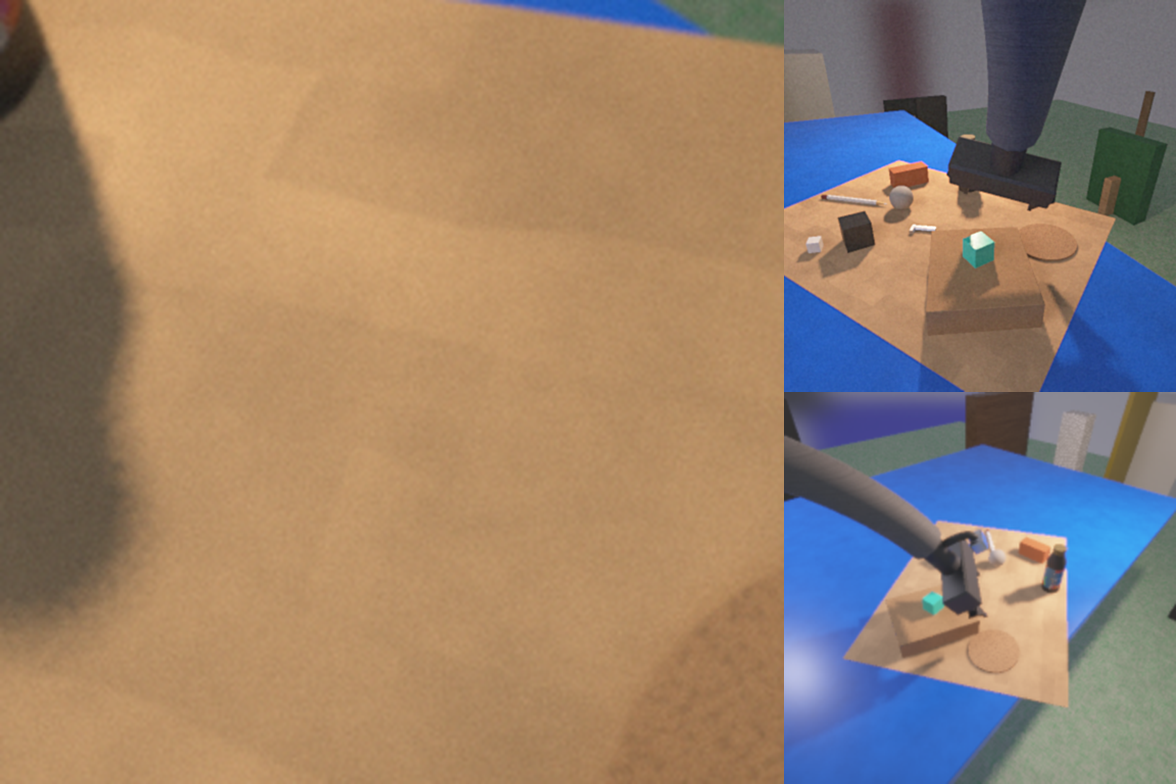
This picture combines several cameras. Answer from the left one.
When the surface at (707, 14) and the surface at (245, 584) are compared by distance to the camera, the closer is the surface at (245, 584).
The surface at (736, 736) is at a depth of 8 in.
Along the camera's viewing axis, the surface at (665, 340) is 9 in out.
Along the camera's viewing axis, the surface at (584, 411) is 9 in out.
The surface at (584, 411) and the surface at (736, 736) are 2 in apart.
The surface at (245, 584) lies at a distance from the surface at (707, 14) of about 51 in.
